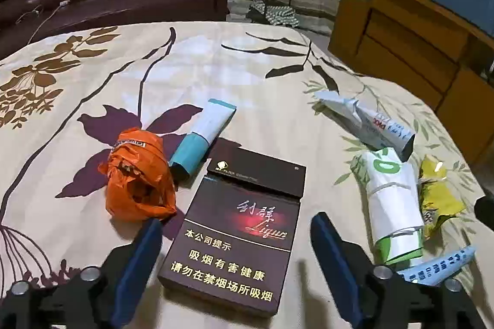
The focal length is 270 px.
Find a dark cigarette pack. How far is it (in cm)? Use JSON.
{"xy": [230, 252], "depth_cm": 11.4}
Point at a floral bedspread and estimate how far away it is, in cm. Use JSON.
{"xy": [20, 172], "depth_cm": 15.0}
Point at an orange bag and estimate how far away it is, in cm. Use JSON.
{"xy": [139, 186], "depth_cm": 12.6}
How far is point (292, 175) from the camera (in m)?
0.146
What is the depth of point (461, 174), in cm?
18.8
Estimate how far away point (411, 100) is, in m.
0.275
